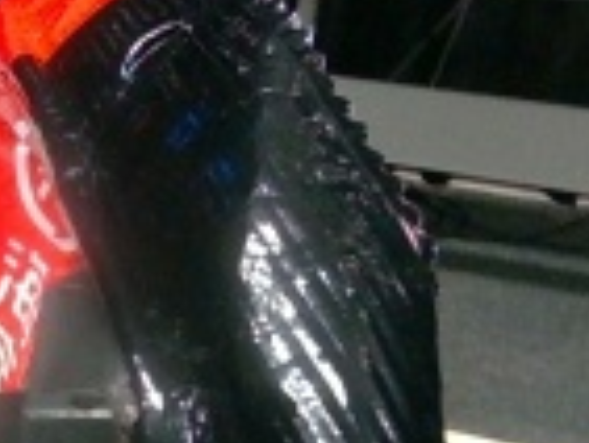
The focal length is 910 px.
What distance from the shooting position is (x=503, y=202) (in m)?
2.368

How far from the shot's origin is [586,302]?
203.5 centimetres

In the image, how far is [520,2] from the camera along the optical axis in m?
1.811

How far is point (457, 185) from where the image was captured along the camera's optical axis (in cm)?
241.6

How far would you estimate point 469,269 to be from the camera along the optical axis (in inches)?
82.80

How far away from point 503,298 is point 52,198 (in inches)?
77.32

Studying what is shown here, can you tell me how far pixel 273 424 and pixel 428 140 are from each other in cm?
184.1

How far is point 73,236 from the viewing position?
10.0cm

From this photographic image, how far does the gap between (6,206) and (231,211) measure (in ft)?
0.143

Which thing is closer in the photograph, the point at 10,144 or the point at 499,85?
the point at 10,144

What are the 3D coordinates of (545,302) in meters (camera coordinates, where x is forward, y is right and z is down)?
(2.017, 0.500, 0.174)

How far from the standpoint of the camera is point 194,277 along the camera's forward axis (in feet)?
0.283

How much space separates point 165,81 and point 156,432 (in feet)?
0.131

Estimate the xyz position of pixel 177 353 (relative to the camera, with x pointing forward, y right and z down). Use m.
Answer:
(0.083, -0.011, 0.012)

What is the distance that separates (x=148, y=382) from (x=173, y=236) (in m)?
0.015

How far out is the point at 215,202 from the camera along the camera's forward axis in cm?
9.0

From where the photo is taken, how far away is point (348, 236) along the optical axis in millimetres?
89

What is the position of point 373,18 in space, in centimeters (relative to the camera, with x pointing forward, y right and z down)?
(186.8, 13.9, -38.7)
